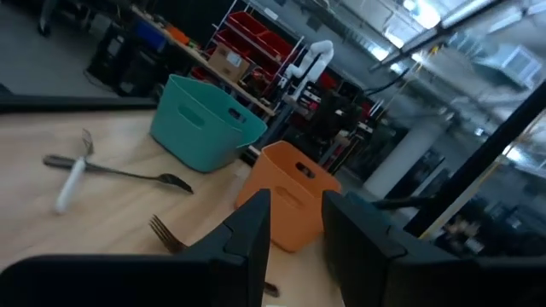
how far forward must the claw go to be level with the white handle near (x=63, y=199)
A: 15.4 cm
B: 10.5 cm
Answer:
A
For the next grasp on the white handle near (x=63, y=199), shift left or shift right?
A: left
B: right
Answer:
A
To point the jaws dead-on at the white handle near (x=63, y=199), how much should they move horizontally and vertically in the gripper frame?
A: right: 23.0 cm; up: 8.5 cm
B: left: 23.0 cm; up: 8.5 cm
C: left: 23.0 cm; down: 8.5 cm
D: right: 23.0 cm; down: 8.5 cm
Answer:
C
